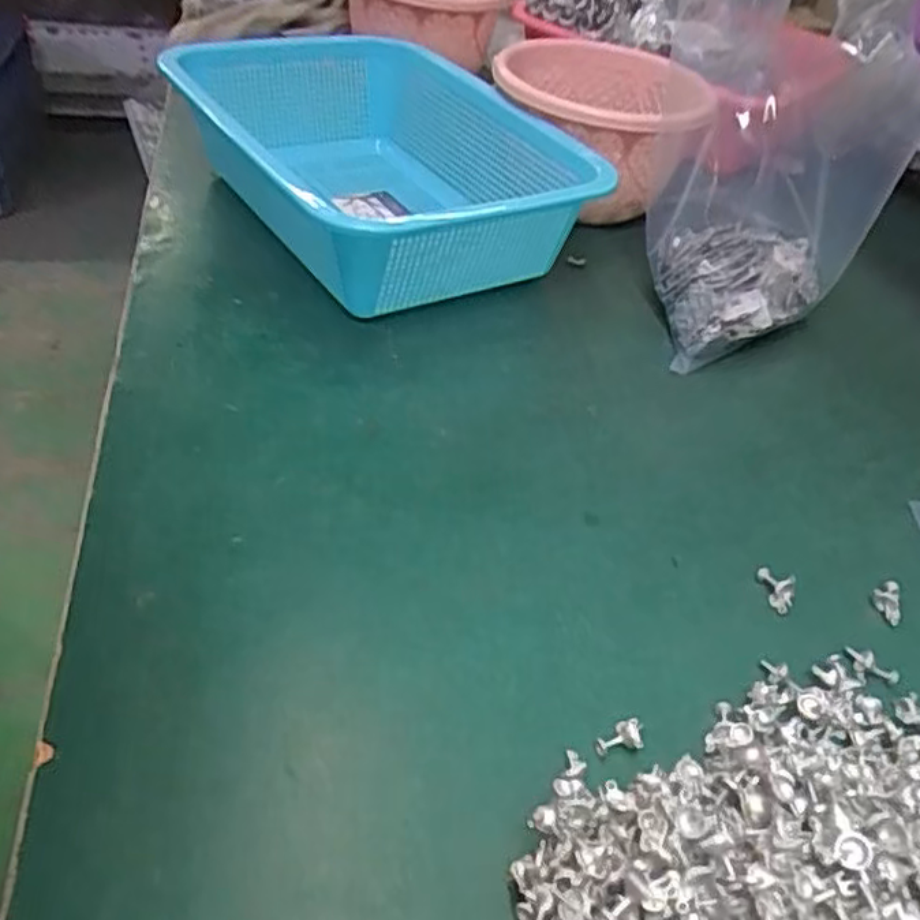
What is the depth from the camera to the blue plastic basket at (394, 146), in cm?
52.7
